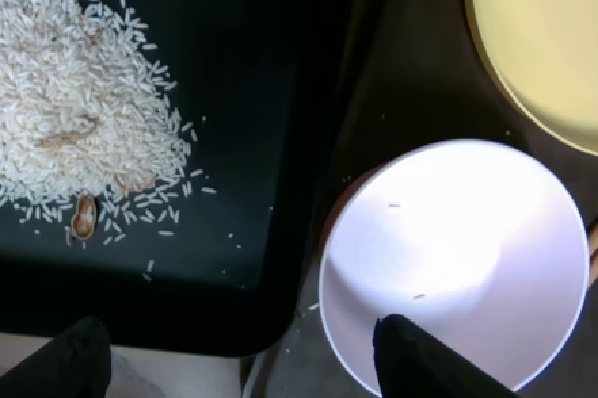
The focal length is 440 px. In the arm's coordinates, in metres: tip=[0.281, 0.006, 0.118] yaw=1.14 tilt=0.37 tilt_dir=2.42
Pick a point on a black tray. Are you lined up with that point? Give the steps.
Black tray: pixel (240, 2)
Where the gripper would land: (210, 225)
Error right in the picture ≈ 0.013 m
Error up in the picture ≈ 0.107 m
Picture right, in the arm's axes = (cos(yaw), sin(yaw)) = (cos(1.14), sin(1.14)) = (0.418, 0.909)
Picture up, in the arm's axes = (-sin(yaw), cos(yaw)) = (-0.909, 0.418)
Move = error right × picture right + error up × picture up = 0.013 × (0.418, 0.909) + 0.107 × (-0.909, 0.418) = (-0.092, 0.057) m
Goal = tip + move = (0.281, 0.006) + (-0.092, 0.057) = (0.189, 0.063) m
Distance to move = √((-0.092)² + 0.057²) = 0.108 m
Lined up (within 0.02 m)? 0.108 ≥ 0.02, so no
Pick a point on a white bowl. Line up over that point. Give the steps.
White bowl: pixel (457, 244)
Where the gripper would land: (210, 225)
Error right in the picture ≈ 0.129 m
Error up in the picture ≈ -0.011 m
Picture right, in the arm's axes = (cos(yaw), sin(yaw)) = (cos(1.14), sin(1.14)) = (0.418, 0.909)
Picture up, in the arm's axes = (-sin(yaw), cos(yaw)) = (-0.909, 0.418)
Move = error right × picture right + error up × picture up = 0.129 × (0.418, 0.909) + (-0.011) × (-0.909, 0.418) = (0.064, 0.113) m
Goal = tip + move = (0.281, 0.006) + (0.064, 0.113) = (0.345, 0.119) m
Distance to move = √(0.064² + 0.113²) = 0.130 m
Lined up to begin with (within 0.02 m)? 0.130 ≥ 0.02, so no
